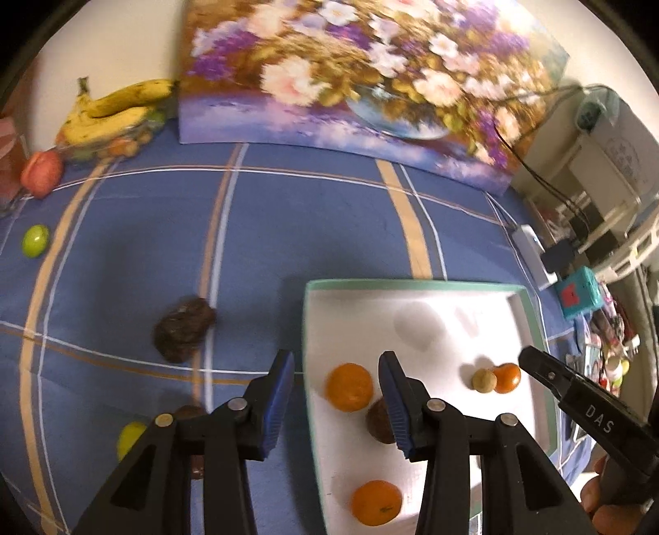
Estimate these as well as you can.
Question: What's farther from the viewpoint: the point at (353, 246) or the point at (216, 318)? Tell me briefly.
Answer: I think the point at (353, 246).

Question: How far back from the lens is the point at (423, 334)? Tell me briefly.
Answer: I'd say 227 mm.

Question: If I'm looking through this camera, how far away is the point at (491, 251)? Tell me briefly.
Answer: It's roughly 318 mm from the lens.

